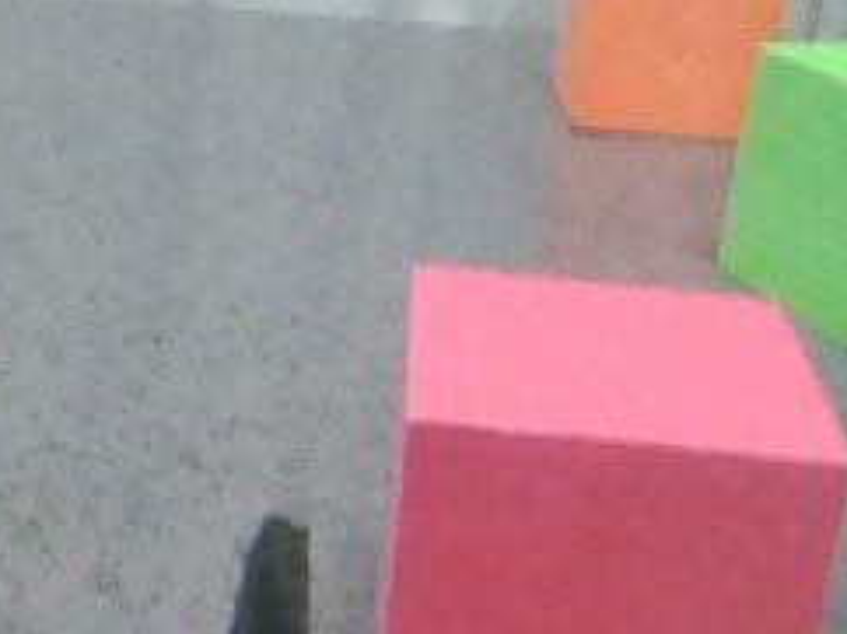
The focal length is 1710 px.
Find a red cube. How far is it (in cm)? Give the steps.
Pixel: (621, 502)
Opposite edges: (391, 530), (826, 573)
Apparent span = √((826 − 391)² + (573 − 530)²) = 437 px
Real span ≈ 5.9 cm
Distance from the camera = focal length × real span / apparent span = 1710 × 5.9 / 437 = 23.1 cm
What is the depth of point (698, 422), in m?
0.238
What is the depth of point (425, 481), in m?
0.237
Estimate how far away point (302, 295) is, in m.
0.441
